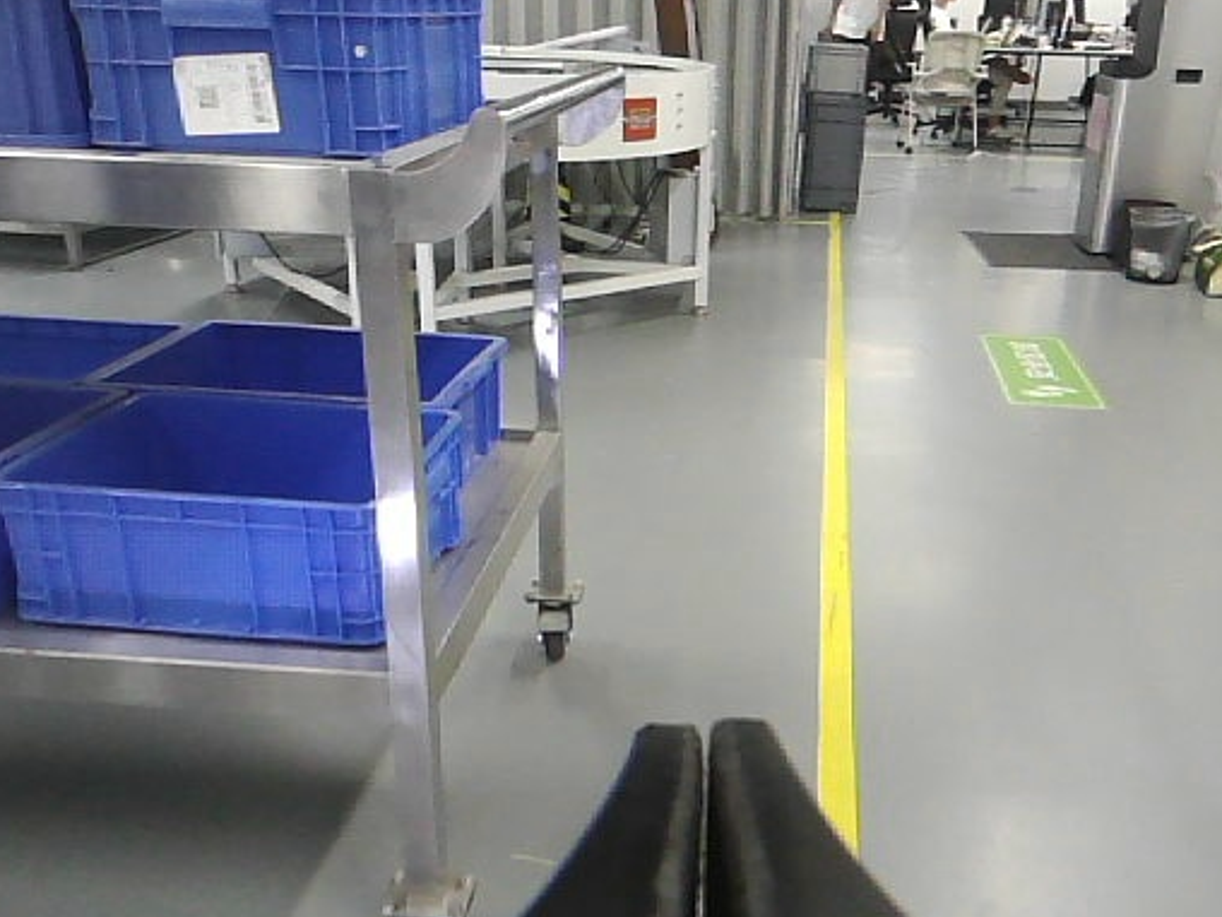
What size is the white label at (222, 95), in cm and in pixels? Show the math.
True size ≈ 9.6 cm
Edge pixels: (179, 97), (276, 93)
Size in the image = √((276 - 179)² + (97 - 93)²) = 97 px
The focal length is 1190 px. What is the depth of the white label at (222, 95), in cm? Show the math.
Depth = focal length · true size / size in the image = 1190 · 9.6 / 97 = 117.8 cm
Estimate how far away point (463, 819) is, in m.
1.61
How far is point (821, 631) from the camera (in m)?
2.13
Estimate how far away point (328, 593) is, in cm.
125.3
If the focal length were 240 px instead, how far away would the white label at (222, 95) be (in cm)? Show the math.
Depth = focal length · true size / size in the image = 240 · 9.6 / 97 = 23.8 cm
